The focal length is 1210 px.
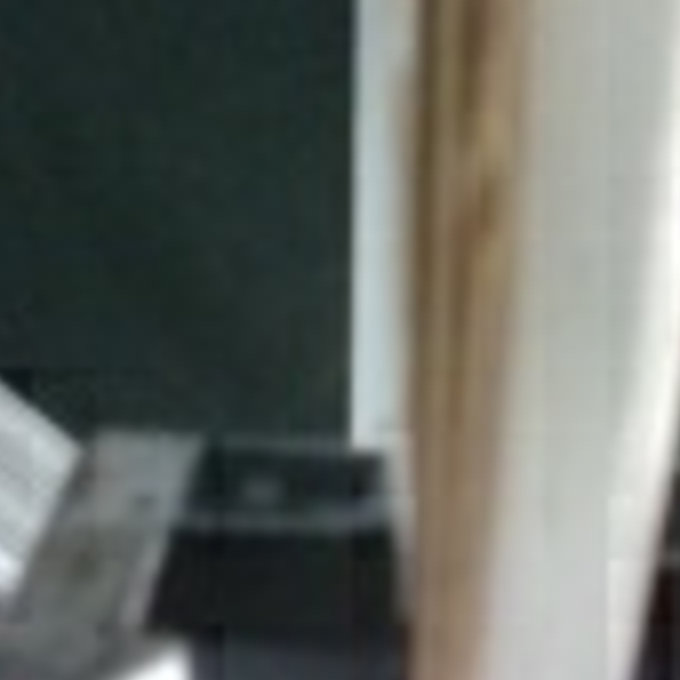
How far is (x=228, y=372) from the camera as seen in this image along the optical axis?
1.898ft

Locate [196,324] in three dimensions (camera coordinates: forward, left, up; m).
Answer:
(0.571, 0.067, 0.007)

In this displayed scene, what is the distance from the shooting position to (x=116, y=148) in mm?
538

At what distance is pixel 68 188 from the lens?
0.56 m

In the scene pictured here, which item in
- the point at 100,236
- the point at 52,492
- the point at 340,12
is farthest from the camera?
the point at 100,236

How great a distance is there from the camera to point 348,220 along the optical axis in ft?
1.69

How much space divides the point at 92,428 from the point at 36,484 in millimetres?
250

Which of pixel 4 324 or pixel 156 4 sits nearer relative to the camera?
pixel 156 4

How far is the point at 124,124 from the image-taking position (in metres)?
0.53

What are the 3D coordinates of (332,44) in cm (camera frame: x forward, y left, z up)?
(48.0, 0.3, 11.6)

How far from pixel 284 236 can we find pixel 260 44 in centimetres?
8.3

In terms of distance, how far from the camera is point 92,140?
1.772 ft

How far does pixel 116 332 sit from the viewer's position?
0.59 metres

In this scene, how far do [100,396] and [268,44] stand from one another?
0.693ft

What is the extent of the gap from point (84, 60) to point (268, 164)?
87 mm

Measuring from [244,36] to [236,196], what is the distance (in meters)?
0.07

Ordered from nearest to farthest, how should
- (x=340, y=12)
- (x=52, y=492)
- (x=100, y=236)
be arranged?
(x=52, y=492), (x=340, y=12), (x=100, y=236)

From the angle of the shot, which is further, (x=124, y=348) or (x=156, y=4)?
(x=124, y=348)

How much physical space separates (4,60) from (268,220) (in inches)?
5.11

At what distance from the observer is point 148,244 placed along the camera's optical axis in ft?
1.83

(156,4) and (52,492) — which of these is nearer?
(52,492)

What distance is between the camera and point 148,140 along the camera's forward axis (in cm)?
53.0

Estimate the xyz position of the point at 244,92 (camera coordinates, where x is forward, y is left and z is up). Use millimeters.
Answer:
(503, 39, 101)
